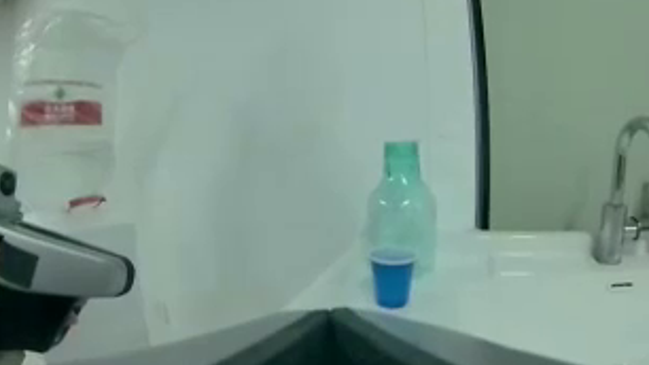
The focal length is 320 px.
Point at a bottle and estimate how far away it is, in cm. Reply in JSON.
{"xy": [399, 217], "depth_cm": 54.6}
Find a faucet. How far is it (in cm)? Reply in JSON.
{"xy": [618, 223], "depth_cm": 44.6}
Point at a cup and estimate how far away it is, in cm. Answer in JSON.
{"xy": [391, 266], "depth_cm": 43.2}
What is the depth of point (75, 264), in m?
0.150
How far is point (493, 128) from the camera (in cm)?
72.6
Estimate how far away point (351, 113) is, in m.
0.740
